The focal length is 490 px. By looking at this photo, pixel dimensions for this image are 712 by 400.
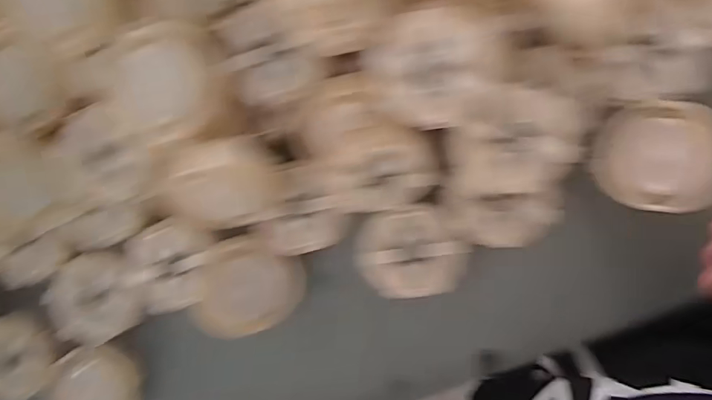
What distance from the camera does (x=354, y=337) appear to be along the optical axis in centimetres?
34.1

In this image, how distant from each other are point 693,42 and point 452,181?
15.8cm

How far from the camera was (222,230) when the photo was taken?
31.4cm

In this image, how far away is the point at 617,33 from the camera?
0.904ft

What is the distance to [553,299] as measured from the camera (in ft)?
1.138

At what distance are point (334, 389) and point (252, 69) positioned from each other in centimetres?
22.2

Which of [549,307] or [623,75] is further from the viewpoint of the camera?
[549,307]

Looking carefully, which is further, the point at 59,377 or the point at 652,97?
the point at 59,377

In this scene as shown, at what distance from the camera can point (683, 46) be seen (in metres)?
0.282

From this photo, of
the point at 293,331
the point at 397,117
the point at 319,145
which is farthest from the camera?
the point at 293,331

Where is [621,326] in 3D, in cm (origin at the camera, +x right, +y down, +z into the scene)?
(18.7, 8.9, 34.3)

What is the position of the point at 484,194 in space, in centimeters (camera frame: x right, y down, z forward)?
(8.0, -0.3, 30.0)

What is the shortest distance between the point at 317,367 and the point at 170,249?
0.130m

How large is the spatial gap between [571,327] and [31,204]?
1.332 ft

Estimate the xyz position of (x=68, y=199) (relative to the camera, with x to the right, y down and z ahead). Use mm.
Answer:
(-183, 0, 310)

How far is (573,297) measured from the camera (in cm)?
34.7

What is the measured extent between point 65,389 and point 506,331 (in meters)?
0.315

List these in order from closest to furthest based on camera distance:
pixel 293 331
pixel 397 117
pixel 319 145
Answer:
pixel 397 117 → pixel 319 145 → pixel 293 331

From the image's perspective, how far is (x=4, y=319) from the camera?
0.333m

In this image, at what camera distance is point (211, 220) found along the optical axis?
0.312m

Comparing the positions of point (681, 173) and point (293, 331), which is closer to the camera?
point (681, 173)

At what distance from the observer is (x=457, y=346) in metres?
0.337

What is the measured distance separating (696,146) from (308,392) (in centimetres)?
29.1
